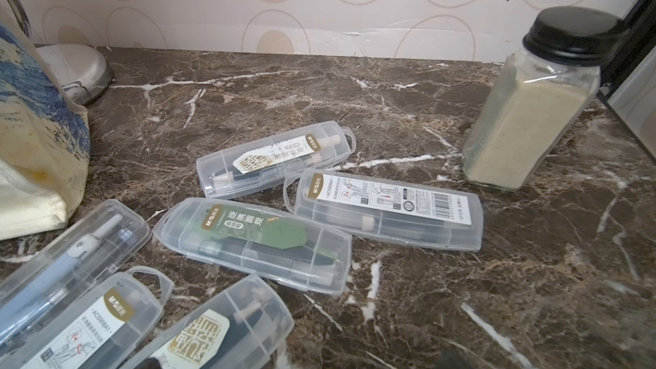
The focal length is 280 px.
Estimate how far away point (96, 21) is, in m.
0.42
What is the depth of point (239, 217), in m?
0.19
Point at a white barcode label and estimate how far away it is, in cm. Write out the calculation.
Pixel: (347, 190)
Opposite edges: (310, 183), (469, 210)
Apparent size = √((469 - 310)² + (210 - 183)²) = 161 px
True size ≈ 10.9 cm
Distance from the camera = focal length × true size / apparent size = 280 × 10.9 / 161 = 19.0 cm
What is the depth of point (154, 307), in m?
0.16
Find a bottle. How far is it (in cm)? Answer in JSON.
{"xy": [546, 85], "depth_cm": 16.0}
